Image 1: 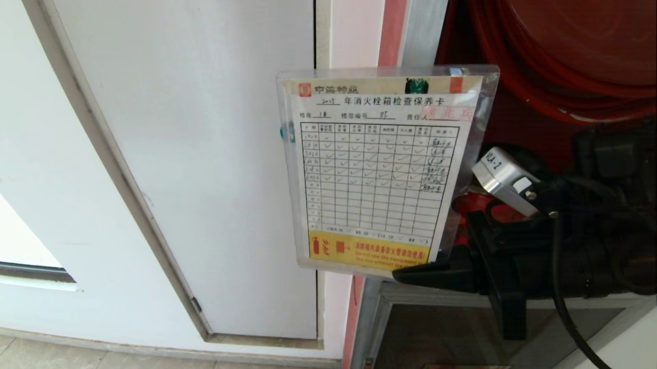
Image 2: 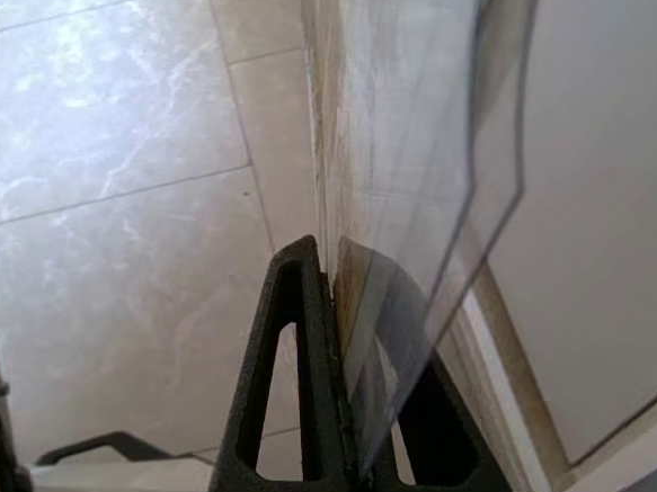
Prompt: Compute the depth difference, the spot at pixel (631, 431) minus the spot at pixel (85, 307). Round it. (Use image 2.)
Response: -23in.

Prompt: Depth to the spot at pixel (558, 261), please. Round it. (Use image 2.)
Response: 38in.

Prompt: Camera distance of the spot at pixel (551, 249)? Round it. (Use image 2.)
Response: 38in.

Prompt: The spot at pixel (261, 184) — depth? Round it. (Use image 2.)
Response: 61in.

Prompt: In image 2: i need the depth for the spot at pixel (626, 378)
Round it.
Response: 33in.

